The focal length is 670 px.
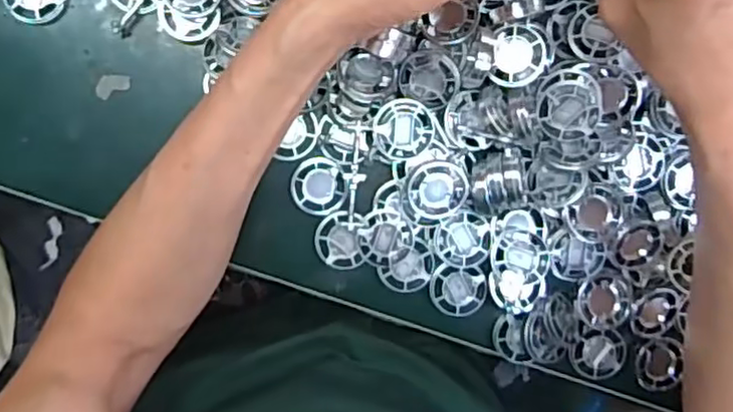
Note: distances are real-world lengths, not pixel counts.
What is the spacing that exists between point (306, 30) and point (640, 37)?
0.526ft

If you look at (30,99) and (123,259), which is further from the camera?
(30,99)

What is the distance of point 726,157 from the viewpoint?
0.34 meters

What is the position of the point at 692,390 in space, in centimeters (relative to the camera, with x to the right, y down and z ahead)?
(20.0, 11.4, 43.4)

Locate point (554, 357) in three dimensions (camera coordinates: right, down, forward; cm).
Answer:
(13.2, 10.7, 48.9)

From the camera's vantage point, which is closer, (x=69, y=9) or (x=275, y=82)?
(x=275, y=82)

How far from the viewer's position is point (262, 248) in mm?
475

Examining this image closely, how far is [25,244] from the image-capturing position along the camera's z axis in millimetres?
613

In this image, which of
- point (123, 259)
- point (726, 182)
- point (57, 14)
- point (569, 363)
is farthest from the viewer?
point (569, 363)

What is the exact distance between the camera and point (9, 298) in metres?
0.61

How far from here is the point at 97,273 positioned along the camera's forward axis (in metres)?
0.38

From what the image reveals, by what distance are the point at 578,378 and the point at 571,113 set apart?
0.633ft

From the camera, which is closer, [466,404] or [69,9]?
[69,9]

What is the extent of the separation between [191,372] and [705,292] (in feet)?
1.09

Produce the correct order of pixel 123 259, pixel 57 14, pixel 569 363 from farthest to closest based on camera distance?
1. pixel 569 363
2. pixel 57 14
3. pixel 123 259

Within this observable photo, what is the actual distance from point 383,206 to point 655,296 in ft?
0.67

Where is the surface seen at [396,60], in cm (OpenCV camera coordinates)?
(1.9, -9.5, 43.8)

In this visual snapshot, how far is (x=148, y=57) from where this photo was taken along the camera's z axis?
448 millimetres

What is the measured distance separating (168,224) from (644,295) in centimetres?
33.4

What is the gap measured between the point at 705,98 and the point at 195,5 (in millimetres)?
301

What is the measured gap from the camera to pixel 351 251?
467 millimetres

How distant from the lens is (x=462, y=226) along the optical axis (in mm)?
468

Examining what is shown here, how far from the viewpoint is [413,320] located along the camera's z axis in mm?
491
